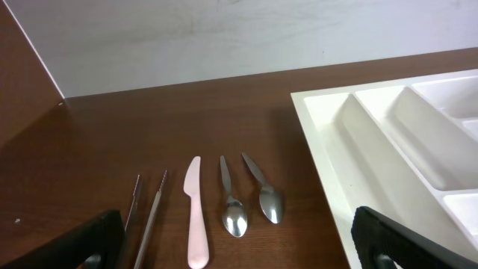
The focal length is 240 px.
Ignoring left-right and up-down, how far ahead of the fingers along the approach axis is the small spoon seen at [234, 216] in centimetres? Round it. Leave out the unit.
13
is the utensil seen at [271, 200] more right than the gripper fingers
Yep
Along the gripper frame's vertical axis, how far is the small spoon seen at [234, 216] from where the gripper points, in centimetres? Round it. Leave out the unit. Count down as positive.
13
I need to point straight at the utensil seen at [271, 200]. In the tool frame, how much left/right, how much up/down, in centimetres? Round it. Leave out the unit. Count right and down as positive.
(4, 12)
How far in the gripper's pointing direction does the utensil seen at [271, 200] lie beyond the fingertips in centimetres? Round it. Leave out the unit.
15
